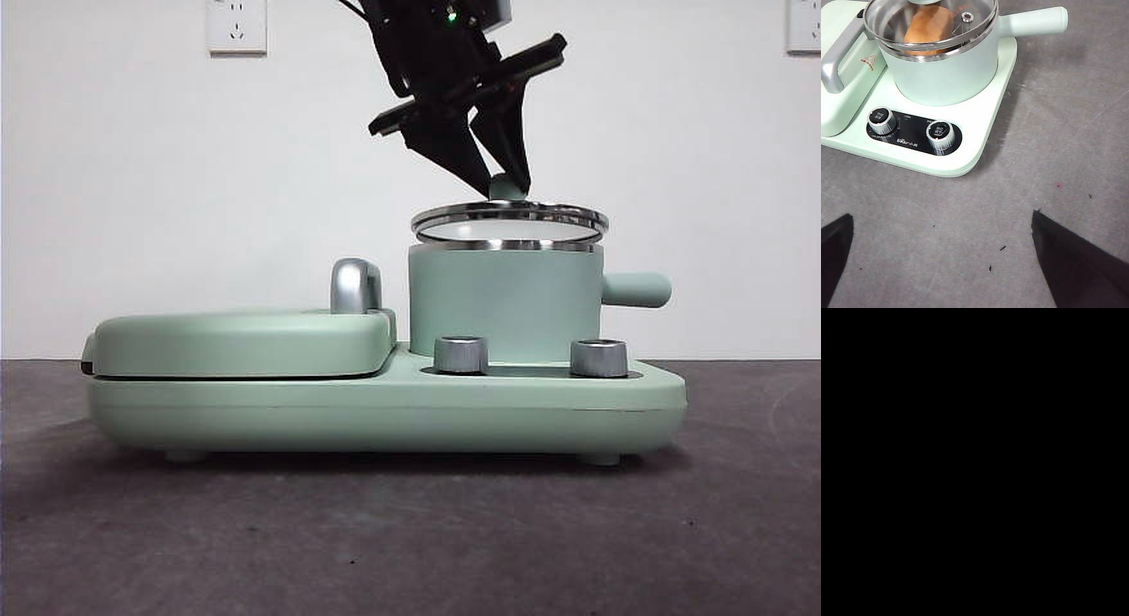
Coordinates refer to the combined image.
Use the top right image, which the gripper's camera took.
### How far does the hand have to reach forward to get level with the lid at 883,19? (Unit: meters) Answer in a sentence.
The gripper's remaining advance to be level with the lid at 883,19 is 0.300 m.

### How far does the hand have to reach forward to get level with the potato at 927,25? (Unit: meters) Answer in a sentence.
The gripper's remaining advance to be level with the potato at 927,25 is 0.280 m.

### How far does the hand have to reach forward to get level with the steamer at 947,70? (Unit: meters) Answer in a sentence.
The gripper's remaining advance to be level with the steamer at 947,70 is 0.249 m.

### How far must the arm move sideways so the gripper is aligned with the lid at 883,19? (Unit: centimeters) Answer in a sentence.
In the left-right direction, the lid at 883,19 is displaced from the claw by 7.6 cm to the left.

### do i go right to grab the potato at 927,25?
no

